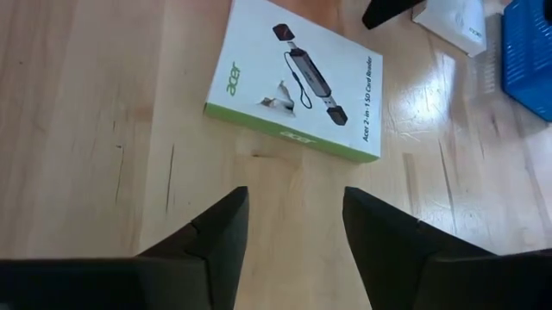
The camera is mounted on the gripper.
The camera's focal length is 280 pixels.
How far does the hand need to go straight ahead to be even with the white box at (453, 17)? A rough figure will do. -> 0.20 metres
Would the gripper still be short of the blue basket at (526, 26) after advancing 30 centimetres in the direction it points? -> No
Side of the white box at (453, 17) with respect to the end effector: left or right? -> Right
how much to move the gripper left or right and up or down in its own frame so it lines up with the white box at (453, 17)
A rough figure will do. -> Right 0.16 metres, then up 0.08 metres
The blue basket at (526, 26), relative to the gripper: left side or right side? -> Right
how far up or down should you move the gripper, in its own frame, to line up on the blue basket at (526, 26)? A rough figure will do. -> Up 0.08 metres
